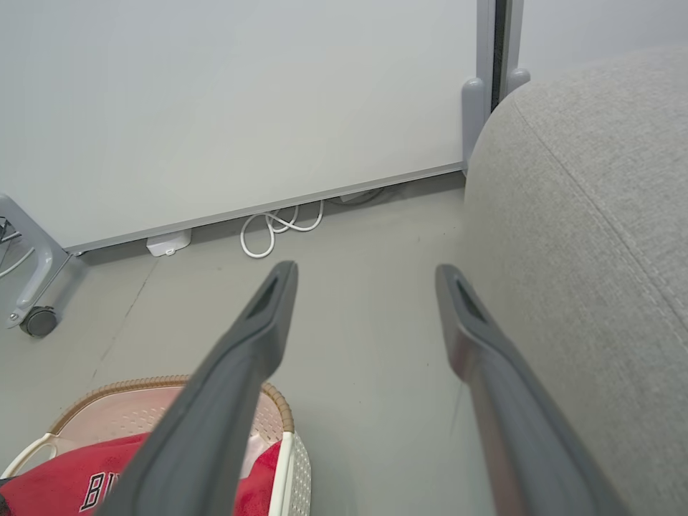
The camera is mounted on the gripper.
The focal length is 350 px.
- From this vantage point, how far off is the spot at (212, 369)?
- around 7.4 centimeters
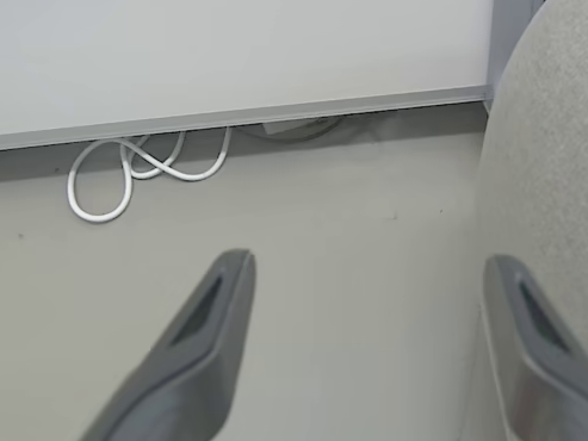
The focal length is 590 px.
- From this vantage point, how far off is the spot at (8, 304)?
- around 63.3 centimeters
